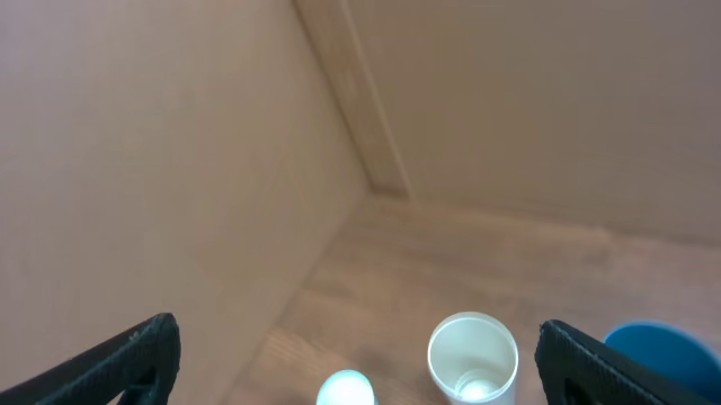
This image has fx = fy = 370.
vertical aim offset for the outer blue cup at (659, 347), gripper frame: Down: 21.3 centimeters
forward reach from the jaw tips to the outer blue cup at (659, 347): 18.9 centimeters
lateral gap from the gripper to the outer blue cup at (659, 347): Right: 29.5 centimeters
